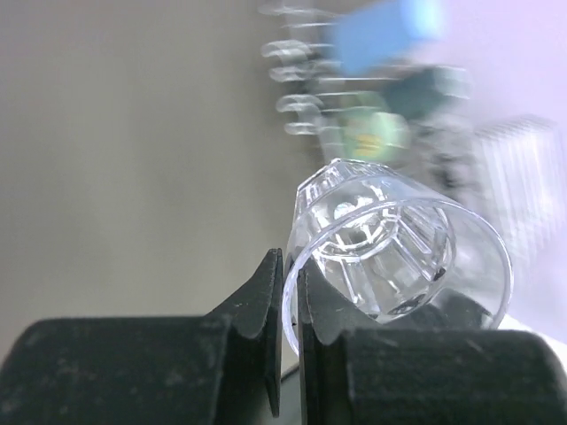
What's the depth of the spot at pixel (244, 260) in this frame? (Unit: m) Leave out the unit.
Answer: 0.427
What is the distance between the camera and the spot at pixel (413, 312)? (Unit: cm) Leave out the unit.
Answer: 15.0
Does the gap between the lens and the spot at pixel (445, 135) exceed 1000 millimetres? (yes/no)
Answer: No
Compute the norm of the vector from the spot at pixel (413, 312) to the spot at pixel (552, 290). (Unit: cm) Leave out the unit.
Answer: 75.7
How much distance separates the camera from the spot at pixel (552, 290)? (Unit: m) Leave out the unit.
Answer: 0.710
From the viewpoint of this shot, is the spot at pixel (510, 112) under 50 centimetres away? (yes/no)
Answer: No
